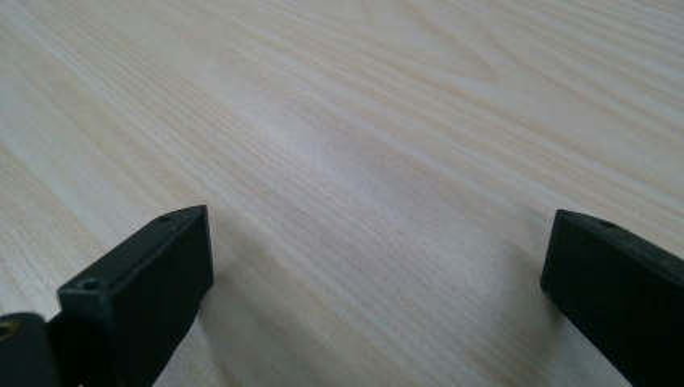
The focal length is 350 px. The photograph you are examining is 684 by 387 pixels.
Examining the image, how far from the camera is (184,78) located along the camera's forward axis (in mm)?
133

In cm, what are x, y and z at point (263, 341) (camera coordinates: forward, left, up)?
(9.2, 2.0, -3.9)

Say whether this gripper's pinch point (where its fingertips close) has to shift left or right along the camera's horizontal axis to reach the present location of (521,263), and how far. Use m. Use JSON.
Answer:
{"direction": "right", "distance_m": 0.043}

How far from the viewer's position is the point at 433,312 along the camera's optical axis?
0.10m

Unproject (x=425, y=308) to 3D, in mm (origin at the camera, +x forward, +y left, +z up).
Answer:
(95, -23, -32)

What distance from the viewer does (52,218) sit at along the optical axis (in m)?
0.11

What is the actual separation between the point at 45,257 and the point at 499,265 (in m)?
0.13

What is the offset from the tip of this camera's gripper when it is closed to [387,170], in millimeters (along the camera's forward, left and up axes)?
(2, -6, 14)

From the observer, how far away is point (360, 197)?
11.0 centimetres

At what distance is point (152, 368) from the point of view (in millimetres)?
60

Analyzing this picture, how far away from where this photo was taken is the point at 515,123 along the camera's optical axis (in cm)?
12.3

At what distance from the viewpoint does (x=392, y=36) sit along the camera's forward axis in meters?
0.14

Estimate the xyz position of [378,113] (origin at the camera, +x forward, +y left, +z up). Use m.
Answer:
(0.125, -0.013, 0.028)

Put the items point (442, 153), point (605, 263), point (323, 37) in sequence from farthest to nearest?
point (323, 37) → point (442, 153) → point (605, 263)

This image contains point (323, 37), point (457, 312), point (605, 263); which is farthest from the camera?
point (323, 37)

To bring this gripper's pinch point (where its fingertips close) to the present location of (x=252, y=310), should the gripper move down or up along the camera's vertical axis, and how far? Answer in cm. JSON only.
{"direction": "down", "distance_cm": 2.5}

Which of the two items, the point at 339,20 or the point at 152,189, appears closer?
the point at 152,189

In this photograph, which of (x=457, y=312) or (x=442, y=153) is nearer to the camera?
(x=457, y=312)

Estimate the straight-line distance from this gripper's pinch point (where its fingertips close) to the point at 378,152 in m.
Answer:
0.02

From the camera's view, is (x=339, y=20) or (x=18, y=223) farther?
(x=339, y=20)

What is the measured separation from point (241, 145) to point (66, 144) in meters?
0.06

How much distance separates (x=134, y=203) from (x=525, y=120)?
5.28 inches

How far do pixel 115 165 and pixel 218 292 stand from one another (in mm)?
58

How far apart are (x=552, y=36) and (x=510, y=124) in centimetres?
5.2

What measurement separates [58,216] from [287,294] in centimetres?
7.6

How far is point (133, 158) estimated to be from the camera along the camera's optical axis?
11.7 centimetres

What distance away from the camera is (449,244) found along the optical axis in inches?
4.08
